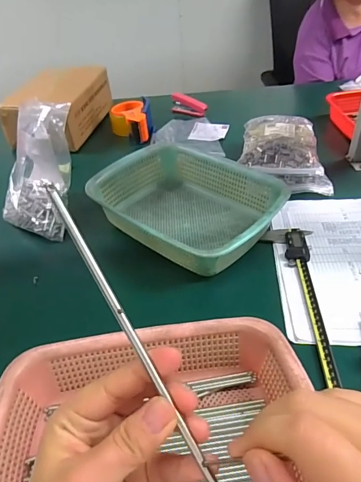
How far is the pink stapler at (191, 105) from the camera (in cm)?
100.5
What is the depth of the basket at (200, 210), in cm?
64.7
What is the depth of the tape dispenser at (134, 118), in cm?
94.6
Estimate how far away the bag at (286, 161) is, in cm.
76.6
